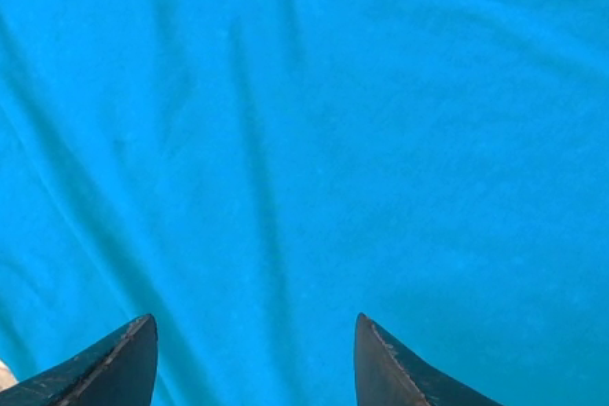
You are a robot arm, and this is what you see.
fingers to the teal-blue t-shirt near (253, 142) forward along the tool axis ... 13.2cm
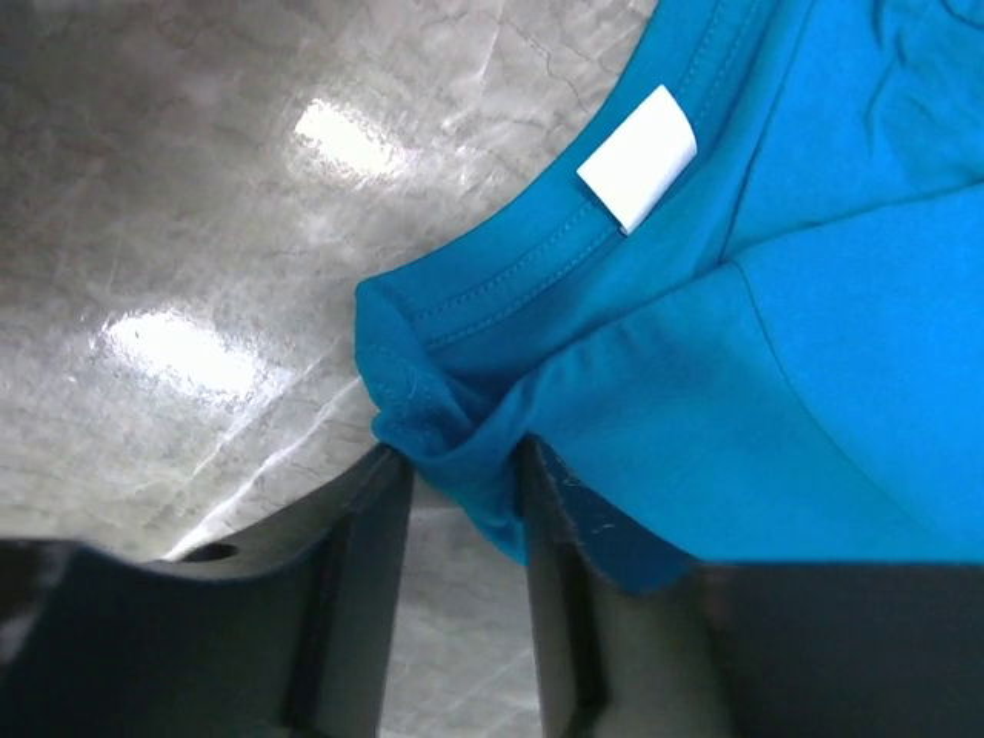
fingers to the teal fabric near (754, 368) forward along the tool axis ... 1.8cm
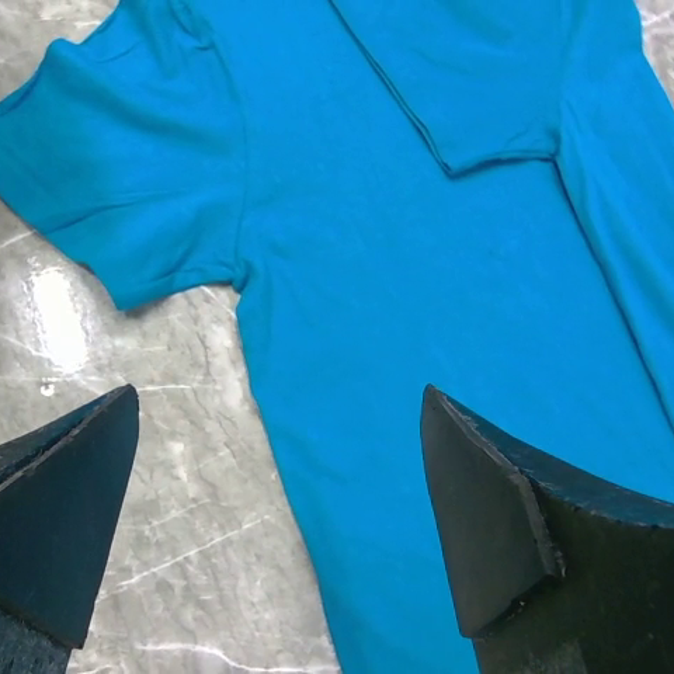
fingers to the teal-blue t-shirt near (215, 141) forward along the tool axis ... 22.8cm
